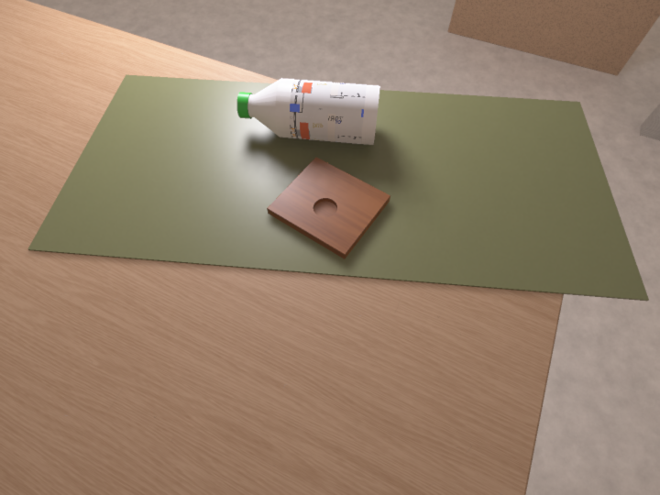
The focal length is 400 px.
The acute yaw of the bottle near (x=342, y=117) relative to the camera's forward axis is 83°.
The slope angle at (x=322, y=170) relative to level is 0°.
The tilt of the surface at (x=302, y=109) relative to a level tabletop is 48°.
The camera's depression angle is 59°.
